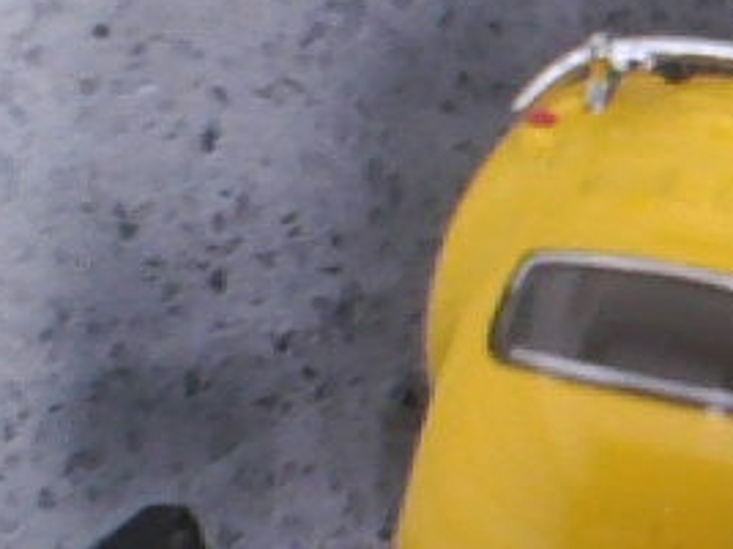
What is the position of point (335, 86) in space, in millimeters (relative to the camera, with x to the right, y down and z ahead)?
(-3, -20, 143)

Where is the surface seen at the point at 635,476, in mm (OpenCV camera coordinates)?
(19, 14, 92)

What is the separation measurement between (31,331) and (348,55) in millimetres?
50

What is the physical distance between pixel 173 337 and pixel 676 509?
0.08 meters

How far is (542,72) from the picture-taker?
123 millimetres

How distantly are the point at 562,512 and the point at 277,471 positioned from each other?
6.2 cm

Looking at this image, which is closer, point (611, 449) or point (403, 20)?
point (611, 449)

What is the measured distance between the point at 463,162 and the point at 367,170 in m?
0.01

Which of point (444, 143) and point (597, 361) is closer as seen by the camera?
point (597, 361)

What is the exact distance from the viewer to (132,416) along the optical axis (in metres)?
0.16

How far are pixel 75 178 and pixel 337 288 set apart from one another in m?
0.03

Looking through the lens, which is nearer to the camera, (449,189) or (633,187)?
(633,187)

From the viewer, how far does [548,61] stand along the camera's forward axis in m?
0.13

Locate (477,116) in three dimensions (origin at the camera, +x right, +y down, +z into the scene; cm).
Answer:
(1.1, -1.6, 13.6)

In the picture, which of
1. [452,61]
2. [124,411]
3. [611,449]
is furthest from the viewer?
[124,411]

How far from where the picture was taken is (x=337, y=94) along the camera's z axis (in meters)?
0.14

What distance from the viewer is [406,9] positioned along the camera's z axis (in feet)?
0.46

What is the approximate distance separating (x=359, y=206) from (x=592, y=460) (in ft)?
0.19

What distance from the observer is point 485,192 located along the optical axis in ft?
0.36

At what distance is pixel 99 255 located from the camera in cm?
15.7

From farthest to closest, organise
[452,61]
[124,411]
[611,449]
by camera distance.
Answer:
1. [124,411]
2. [452,61]
3. [611,449]

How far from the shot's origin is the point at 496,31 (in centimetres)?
13.5

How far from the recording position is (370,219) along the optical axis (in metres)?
0.14
